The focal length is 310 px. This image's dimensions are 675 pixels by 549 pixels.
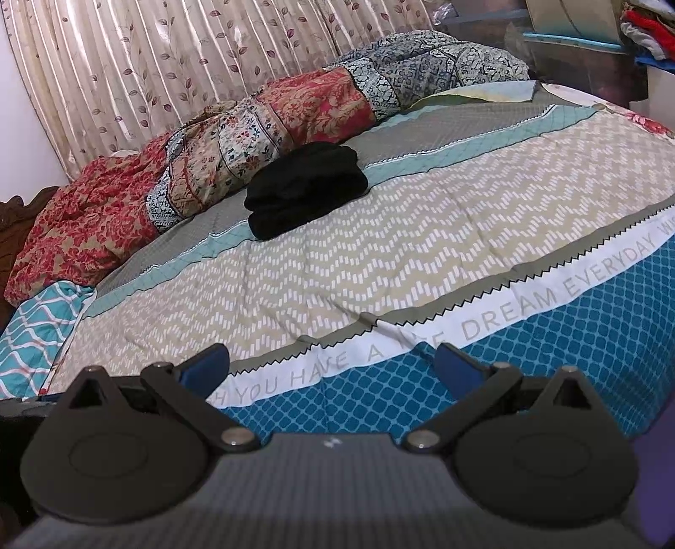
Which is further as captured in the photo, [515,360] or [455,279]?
[455,279]

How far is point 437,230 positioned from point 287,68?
3.988 feet

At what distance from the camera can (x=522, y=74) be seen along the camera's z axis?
1.976 feet

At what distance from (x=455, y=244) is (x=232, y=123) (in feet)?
2.818

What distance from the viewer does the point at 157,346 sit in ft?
1.333

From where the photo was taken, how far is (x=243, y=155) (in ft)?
2.375

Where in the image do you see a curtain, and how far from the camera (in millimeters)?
(168, 63), 1031 millimeters

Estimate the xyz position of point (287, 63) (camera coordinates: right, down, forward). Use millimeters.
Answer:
(-183, -911, 1156)

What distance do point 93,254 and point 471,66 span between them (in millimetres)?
1216

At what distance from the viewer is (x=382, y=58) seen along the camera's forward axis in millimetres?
732

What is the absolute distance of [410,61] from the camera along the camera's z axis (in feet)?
2.335

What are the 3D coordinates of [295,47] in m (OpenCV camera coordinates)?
(-0.147, -0.977, 1.120)

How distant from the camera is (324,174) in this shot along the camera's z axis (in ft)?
1.598

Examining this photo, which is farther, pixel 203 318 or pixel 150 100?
pixel 150 100

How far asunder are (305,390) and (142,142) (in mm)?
1481

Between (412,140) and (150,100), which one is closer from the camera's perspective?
(412,140)

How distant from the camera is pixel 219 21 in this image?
3.193 ft

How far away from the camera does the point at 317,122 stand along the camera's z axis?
71.6 cm
